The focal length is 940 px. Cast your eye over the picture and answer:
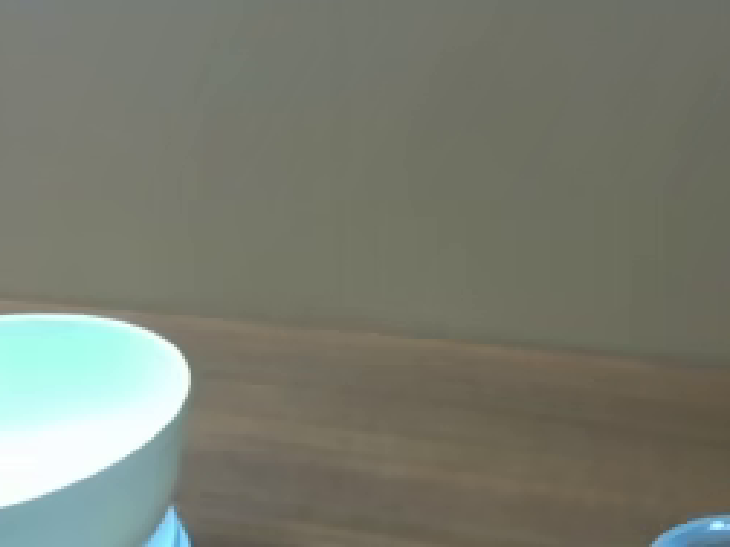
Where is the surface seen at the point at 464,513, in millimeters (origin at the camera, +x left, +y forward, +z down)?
(-49, 449, 117)

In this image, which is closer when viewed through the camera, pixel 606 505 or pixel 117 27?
pixel 606 505

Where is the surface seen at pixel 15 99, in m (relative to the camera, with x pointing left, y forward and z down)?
(0.248, 0.689, -0.123)

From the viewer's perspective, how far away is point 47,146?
69.5cm

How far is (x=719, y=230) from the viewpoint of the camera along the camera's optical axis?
1.881ft

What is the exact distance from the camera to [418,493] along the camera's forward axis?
46.7 centimetres

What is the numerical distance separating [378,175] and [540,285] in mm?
129

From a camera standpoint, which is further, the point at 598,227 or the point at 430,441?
the point at 598,227

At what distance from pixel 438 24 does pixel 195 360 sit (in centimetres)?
26.6

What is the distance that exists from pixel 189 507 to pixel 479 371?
21.6cm

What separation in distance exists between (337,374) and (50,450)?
220 millimetres

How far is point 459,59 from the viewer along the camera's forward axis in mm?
587

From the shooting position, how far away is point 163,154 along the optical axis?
670 millimetres

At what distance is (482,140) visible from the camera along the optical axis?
600mm

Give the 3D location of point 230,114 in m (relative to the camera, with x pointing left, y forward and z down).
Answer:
(0.089, 0.645, -0.106)

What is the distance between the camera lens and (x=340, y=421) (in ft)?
1.78

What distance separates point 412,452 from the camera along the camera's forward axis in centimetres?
50.5

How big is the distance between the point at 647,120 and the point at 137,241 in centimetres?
36.9

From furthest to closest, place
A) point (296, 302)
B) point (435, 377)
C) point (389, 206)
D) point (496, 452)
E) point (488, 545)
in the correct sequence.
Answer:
point (296, 302) > point (389, 206) > point (435, 377) > point (496, 452) > point (488, 545)

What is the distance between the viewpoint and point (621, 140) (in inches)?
22.58

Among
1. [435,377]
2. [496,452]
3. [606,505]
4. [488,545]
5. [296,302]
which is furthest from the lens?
[296,302]

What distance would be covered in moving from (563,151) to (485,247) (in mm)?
81

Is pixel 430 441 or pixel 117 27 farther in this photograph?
pixel 117 27
